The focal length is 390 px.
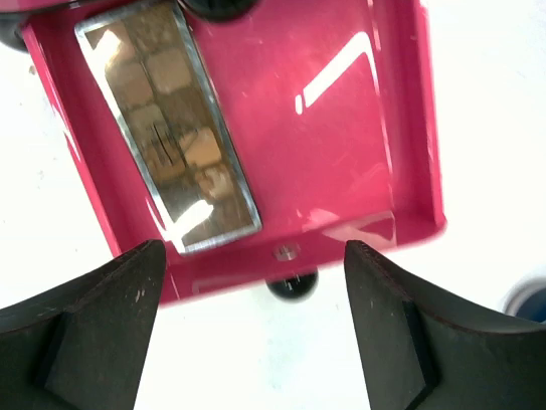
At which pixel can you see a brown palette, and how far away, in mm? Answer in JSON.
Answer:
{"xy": [167, 130], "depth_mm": 200}

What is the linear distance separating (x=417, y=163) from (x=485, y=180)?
0.107 metres

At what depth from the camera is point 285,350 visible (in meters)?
0.293

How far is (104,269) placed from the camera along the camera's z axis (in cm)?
10.9

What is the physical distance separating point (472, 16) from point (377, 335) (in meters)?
0.255

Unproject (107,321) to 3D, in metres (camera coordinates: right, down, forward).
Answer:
(-0.042, 0.029, 0.097)

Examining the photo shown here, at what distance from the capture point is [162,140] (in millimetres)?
201

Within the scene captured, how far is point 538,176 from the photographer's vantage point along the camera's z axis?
28.4cm

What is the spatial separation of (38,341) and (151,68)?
152 mm

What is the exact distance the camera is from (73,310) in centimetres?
8.1

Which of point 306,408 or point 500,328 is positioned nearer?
point 500,328

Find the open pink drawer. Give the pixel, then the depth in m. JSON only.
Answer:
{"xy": [346, 110], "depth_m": 0.212}

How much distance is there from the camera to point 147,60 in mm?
188

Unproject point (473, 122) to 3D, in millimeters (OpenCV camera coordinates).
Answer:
(141, -59, 277)

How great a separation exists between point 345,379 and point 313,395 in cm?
2.8

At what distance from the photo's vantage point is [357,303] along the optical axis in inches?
5.02

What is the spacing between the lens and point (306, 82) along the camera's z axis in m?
0.205

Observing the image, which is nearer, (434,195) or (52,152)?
(434,195)

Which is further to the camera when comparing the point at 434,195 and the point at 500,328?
the point at 434,195
